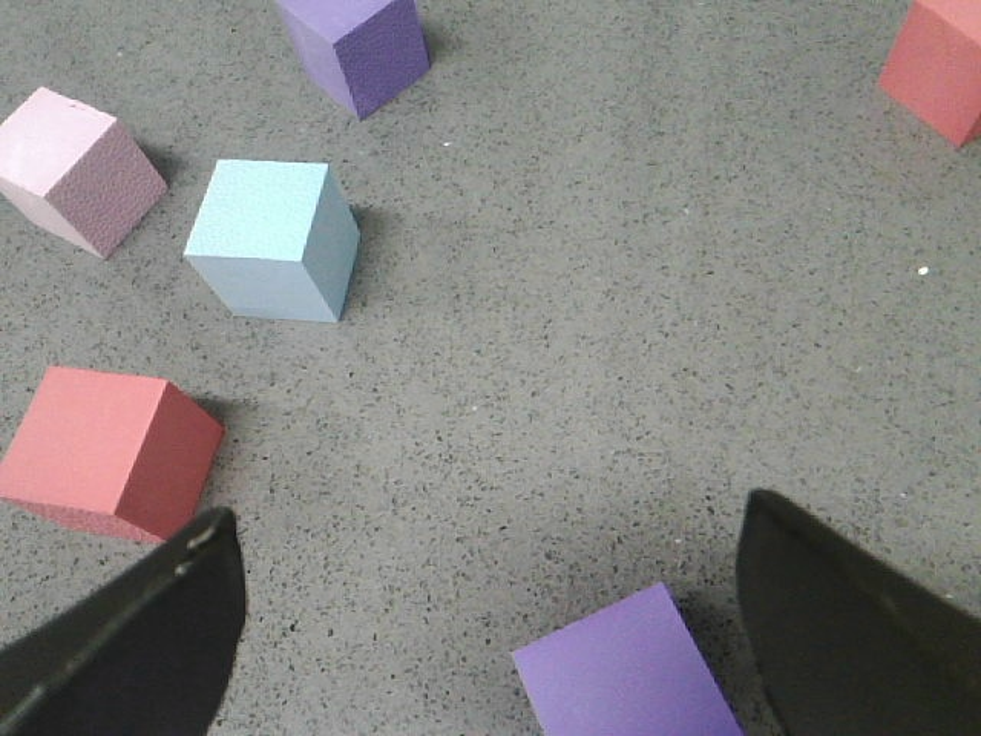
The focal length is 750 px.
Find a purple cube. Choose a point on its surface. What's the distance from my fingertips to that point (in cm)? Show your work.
Where the fingertips would meet: at (504, 557), depth ≈ 11.7 cm
Purple cube: at (359, 46), depth ≈ 43.8 cm
Ahead = object depth − fingertip depth = 43.8 − 11.7 = 32.1 cm
Right of the fingertips ≈ -7.6 cm
Down from the fingertips ≈ -20.7 cm
Straight-line distance = √(ahead² + right² + down²) = √(32.1² + (-7.6)² + (-20.7)²) = 38.9 cm
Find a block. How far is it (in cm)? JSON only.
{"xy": [77, 175], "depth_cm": 40.6}
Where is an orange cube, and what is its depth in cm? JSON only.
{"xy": [931, 72], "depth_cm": 41.0}
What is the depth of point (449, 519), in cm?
35.4
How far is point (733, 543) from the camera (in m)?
0.336
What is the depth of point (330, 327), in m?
0.409
